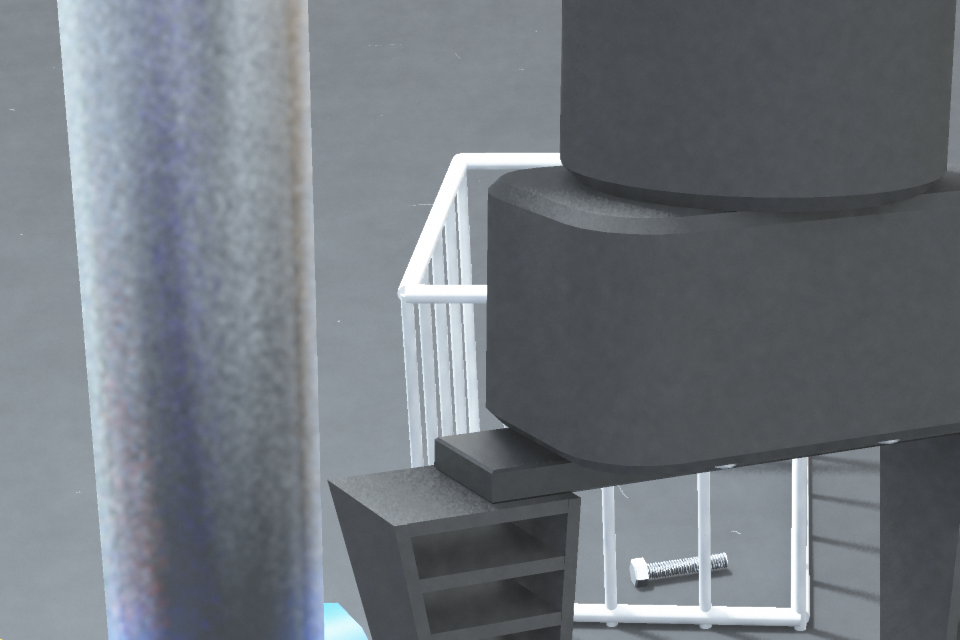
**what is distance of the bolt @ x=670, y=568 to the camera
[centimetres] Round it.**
119 centimeters or so.

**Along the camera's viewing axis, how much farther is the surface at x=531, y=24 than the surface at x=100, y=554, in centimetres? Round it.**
About 92 centimeters further away.

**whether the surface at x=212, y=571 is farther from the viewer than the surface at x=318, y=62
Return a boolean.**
False

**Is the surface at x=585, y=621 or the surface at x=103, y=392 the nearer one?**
The surface at x=103, y=392 is nearer the lens.

